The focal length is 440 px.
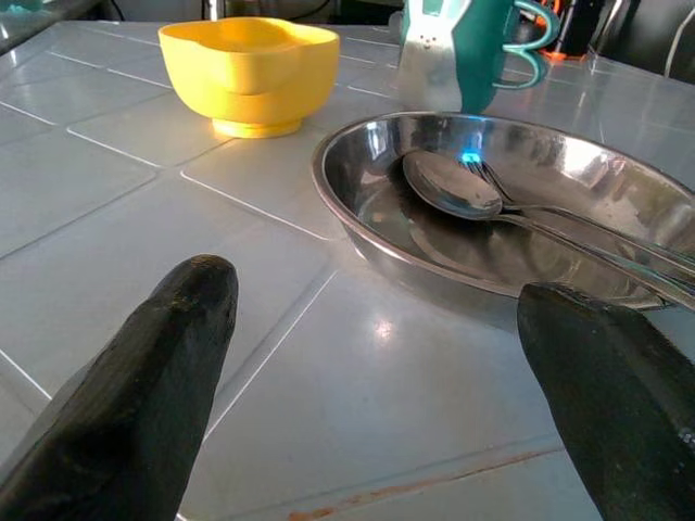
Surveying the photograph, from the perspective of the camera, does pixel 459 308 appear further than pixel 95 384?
Yes

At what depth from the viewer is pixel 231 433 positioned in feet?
0.383

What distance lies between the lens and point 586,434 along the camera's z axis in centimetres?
7.4

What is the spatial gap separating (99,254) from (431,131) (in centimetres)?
17.2

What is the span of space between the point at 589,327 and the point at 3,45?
60.5cm

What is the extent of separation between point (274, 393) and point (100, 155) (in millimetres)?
198

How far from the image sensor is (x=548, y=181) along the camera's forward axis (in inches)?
9.17

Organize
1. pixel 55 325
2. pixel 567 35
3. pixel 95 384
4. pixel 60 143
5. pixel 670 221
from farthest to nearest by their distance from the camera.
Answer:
pixel 567 35, pixel 60 143, pixel 670 221, pixel 55 325, pixel 95 384

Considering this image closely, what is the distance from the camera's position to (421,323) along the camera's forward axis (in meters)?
0.155

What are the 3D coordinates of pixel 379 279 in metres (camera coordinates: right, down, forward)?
(0.011, 0.009, 0.172)

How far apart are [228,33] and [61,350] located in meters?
0.258

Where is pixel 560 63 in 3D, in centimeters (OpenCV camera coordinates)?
(27.8, -25.8, 57.9)

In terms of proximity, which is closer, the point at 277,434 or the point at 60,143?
the point at 277,434

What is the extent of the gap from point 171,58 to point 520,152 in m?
0.204

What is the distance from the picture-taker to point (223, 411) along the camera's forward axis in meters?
0.122

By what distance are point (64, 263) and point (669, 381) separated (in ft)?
0.626

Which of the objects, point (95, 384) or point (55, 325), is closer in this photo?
point (95, 384)

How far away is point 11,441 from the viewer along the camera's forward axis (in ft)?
0.364

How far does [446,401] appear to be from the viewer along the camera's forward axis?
0.130 meters

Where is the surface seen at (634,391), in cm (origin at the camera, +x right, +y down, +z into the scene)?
(4.1, 2.0, 6.3)

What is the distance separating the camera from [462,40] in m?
0.287

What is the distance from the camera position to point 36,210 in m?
0.200

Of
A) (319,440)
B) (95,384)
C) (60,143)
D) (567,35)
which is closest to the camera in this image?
(95,384)
